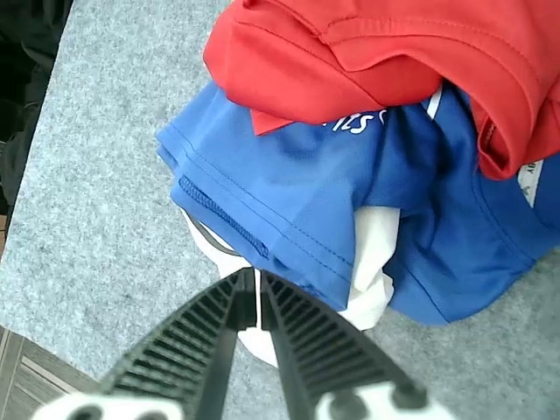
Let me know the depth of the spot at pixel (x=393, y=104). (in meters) Around 0.204 m.
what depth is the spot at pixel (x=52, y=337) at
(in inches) Roughly 13.8 in from the viewpoint.
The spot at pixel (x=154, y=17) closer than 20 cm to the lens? No
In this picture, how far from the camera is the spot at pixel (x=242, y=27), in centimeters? Roughly 18.4 cm from the viewpoint.
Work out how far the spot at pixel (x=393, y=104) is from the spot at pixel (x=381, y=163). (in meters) That's roughly 0.035 m.
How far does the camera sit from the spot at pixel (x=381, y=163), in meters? Around 0.193 m.
